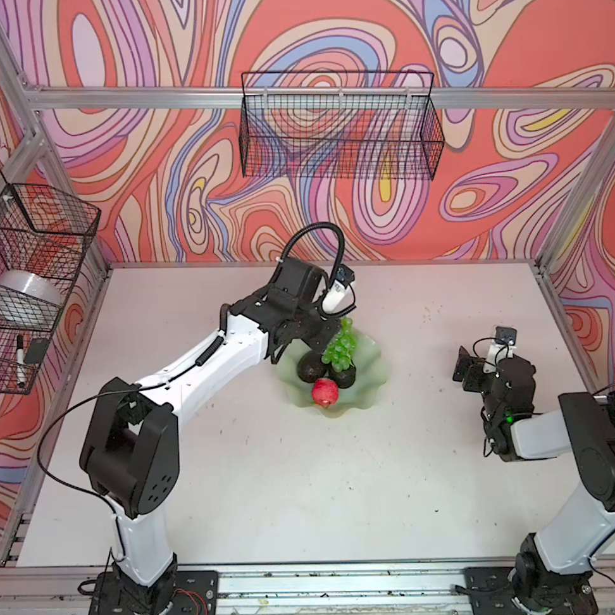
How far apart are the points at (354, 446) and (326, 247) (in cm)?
54.8
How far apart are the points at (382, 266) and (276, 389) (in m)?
0.499
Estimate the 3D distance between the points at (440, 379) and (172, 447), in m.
0.692
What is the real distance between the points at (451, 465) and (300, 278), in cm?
50.7
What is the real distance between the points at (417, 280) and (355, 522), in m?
0.626
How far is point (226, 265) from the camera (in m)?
1.277
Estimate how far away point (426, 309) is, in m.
1.147
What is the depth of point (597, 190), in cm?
107.4
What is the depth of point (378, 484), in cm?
87.1
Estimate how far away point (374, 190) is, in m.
1.118
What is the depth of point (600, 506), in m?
0.525
